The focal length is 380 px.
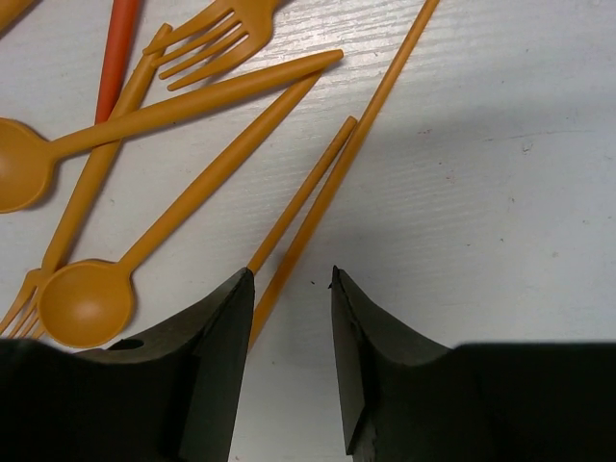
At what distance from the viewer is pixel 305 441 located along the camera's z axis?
0.208 m

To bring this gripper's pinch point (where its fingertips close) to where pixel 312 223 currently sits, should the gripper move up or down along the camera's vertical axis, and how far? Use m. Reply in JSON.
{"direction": "up", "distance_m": 0.022}

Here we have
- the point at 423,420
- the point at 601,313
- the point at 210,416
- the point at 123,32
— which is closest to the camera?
the point at 423,420

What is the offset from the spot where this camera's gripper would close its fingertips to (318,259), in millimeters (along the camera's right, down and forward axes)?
(11, -6, 23)

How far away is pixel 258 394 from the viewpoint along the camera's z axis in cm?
20.0

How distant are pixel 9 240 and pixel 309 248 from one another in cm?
15.0

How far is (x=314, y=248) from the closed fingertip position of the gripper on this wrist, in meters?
0.026

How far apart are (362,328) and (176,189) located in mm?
116

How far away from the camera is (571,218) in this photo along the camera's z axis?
155 millimetres

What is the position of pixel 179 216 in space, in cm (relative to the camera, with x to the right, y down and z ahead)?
(-5.7, -0.9, 16.7)

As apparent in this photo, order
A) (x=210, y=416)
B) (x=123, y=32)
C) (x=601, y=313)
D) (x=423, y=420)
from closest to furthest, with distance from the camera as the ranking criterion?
(x=423, y=420)
(x=210, y=416)
(x=123, y=32)
(x=601, y=313)

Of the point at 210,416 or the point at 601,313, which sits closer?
the point at 210,416

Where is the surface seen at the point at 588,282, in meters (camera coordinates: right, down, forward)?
(0.123, 0.020, 0.163)

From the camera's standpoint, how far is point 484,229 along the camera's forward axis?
0.161m

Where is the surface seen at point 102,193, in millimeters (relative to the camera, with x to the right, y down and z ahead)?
(-95, -20, 172)

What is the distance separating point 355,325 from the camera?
8.9 cm

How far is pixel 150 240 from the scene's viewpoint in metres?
0.171

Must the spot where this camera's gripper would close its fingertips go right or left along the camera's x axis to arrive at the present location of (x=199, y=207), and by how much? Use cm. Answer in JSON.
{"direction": "left", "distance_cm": 4.3}

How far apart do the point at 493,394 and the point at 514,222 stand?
14.7 centimetres

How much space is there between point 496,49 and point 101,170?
167 millimetres

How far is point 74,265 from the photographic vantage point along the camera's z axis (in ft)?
0.583

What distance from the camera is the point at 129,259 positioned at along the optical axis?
0.577 ft

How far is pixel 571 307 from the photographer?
0.168 metres

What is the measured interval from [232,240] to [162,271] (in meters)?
0.040

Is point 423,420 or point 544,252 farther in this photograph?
point 544,252

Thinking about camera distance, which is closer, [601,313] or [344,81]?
[344,81]

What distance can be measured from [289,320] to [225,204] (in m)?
0.063
